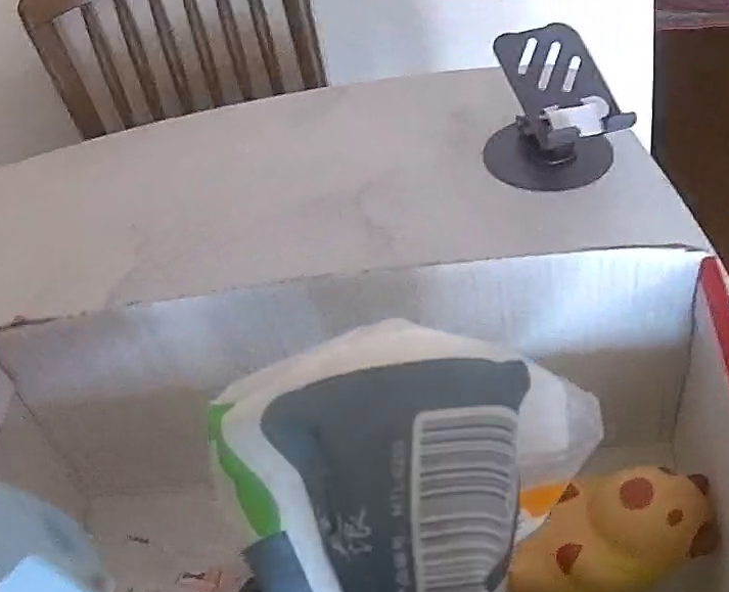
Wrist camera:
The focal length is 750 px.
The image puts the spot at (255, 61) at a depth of 119.5 cm.
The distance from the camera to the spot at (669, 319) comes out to 25.7 cm.
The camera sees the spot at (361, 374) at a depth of 10.6 cm.
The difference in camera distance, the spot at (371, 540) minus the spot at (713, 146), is -160.5 cm.
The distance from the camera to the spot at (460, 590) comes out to 8.6 cm.
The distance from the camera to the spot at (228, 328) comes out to 27.4 cm.
